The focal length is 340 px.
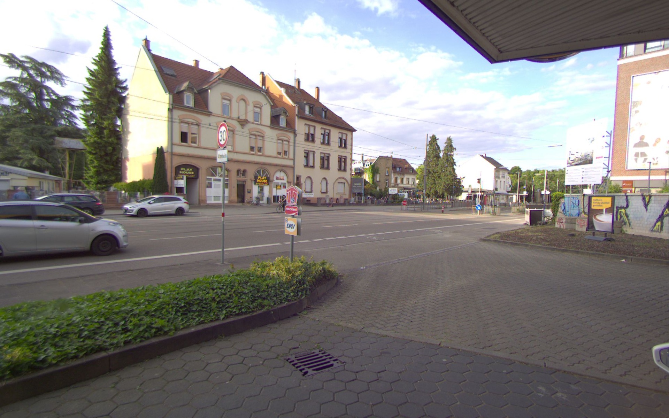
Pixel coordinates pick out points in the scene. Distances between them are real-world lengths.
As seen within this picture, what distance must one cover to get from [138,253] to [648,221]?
1959cm

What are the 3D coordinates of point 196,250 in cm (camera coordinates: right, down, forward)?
(-416, 113, 1016)

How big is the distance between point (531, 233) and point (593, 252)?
380cm

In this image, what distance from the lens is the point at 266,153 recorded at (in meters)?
41.3

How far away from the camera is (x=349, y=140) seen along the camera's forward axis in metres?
53.4

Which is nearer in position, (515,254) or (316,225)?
(515,254)

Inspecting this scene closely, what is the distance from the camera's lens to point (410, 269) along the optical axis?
8028mm

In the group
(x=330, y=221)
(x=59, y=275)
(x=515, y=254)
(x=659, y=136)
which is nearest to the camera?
(x=59, y=275)

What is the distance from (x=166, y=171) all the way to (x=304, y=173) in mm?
18248

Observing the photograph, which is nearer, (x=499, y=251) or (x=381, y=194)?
(x=499, y=251)

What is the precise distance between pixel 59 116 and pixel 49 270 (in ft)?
251

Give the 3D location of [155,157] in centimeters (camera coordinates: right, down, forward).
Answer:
(-1668, -474, 3162)

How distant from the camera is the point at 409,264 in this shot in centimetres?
875

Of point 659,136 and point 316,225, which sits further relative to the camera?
point 659,136

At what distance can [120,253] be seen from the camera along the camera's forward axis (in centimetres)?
946

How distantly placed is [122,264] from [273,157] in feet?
114

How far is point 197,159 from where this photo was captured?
34789mm

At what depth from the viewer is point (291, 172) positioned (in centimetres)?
4458

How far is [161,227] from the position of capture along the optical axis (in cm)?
1493

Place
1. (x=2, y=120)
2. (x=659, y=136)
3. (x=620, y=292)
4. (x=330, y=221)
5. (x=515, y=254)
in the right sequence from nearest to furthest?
(x=620, y=292) → (x=515, y=254) → (x=330, y=221) → (x=659, y=136) → (x=2, y=120)

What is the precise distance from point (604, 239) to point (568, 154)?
9.22 meters

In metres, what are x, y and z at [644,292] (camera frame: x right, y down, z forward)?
(5.05, 1.28, 5.63)

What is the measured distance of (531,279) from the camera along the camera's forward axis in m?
6.82
